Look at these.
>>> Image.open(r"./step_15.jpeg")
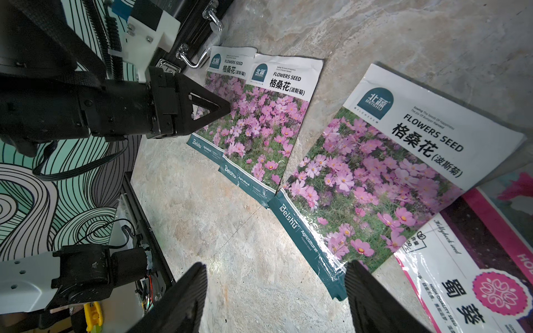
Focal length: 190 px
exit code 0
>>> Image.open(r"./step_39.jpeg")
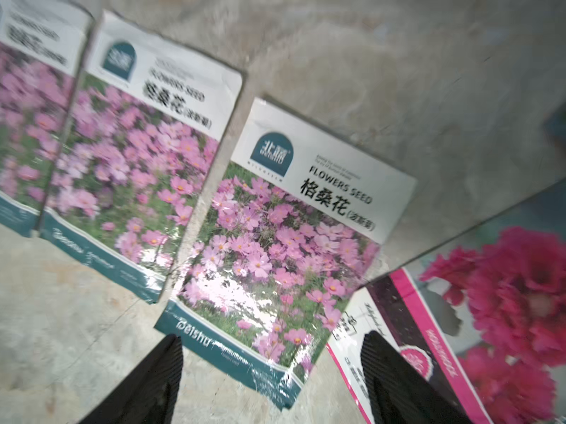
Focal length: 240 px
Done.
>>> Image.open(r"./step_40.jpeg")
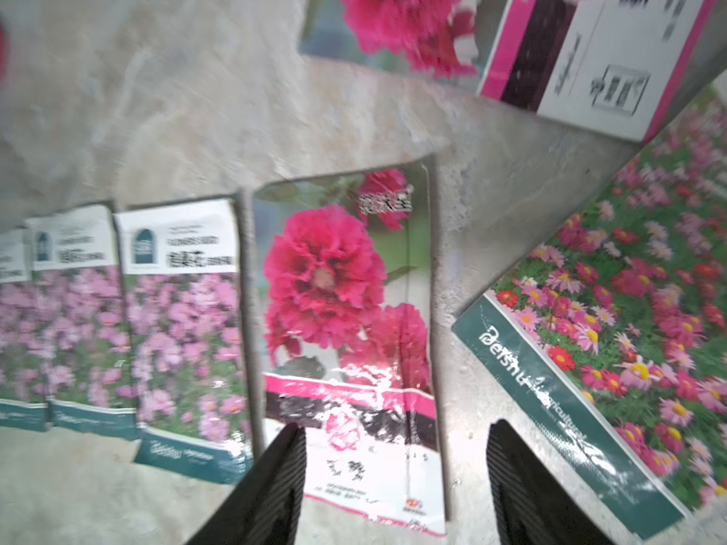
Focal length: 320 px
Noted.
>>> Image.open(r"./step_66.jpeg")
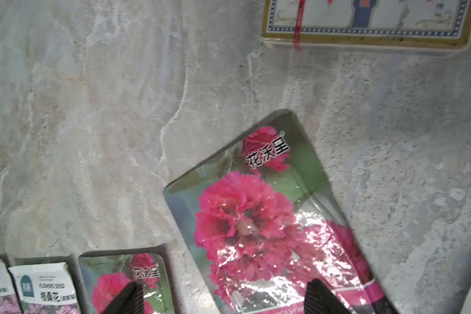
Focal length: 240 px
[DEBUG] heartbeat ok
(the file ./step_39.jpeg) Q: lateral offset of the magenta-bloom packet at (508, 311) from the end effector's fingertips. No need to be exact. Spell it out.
Right by fifteen centimetres.
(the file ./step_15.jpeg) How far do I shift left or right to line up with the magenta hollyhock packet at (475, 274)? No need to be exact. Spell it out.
Right by thirteen centimetres.
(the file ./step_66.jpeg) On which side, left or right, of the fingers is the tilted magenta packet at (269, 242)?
Right.
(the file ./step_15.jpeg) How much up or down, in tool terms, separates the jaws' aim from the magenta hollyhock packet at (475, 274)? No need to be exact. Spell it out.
Down by three centimetres.
